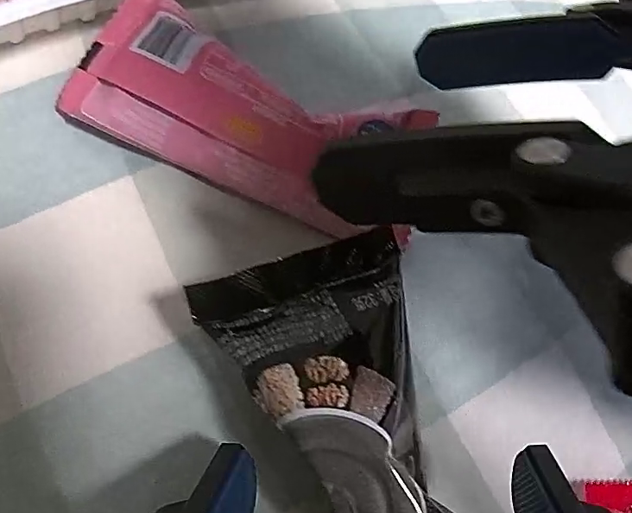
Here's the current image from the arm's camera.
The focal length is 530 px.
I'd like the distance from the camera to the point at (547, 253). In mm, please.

The point at (547, 253) appears at a camera distance of 63 mm.

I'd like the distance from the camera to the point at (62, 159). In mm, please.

The point at (62, 159) appears at a camera distance of 143 mm.

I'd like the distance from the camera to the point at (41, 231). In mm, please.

The point at (41, 231) appears at a camera distance of 132 mm.

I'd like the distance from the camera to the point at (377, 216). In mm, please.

The point at (377, 216) appears at a camera distance of 83 mm.

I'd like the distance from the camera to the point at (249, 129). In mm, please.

The point at (249, 129) appears at a camera distance of 145 mm.

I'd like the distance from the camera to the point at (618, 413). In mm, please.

The point at (618, 413) appears at a camera distance of 154 mm.

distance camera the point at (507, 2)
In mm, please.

The camera sees the point at (507, 2) at a depth of 243 mm.

